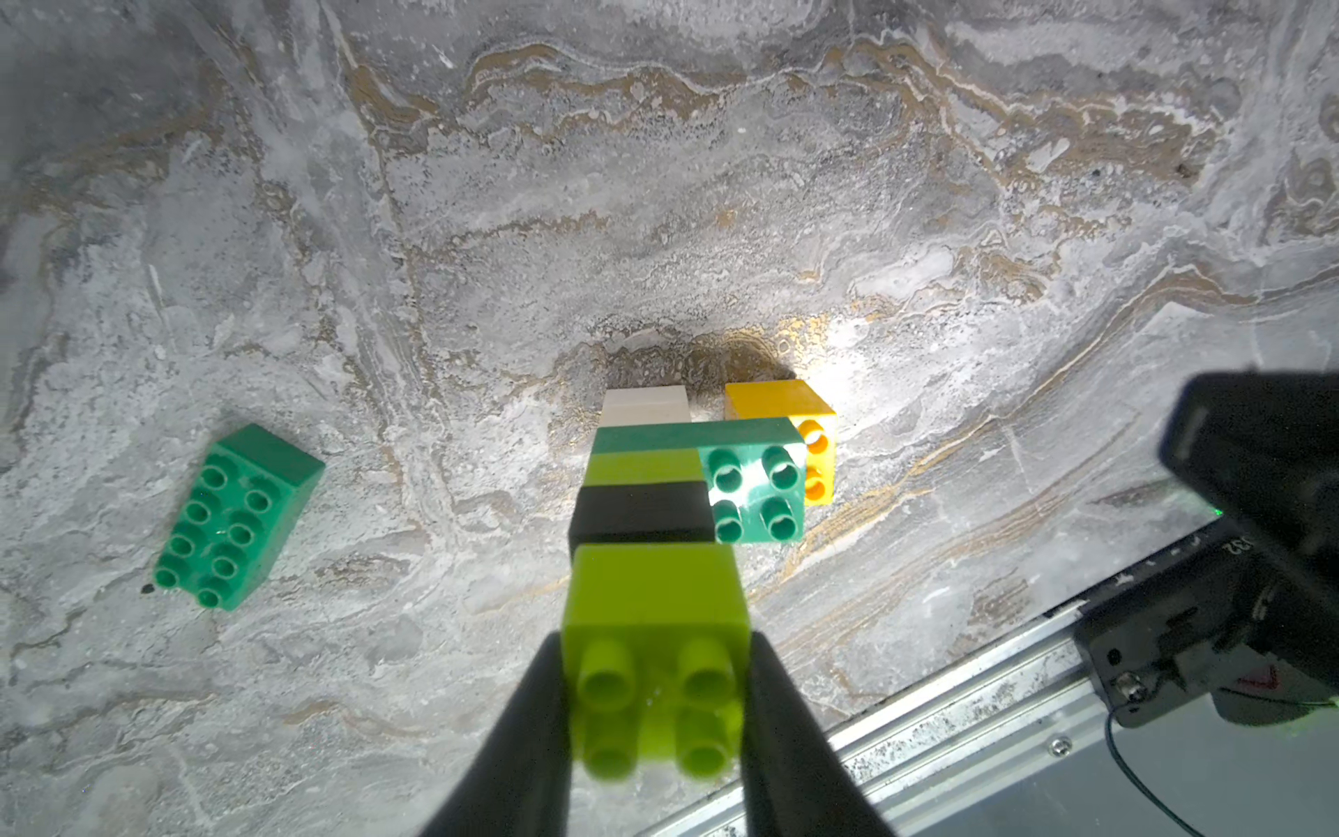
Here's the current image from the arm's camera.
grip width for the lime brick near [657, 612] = 3 centimetres.
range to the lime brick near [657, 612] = 7 centimetres.
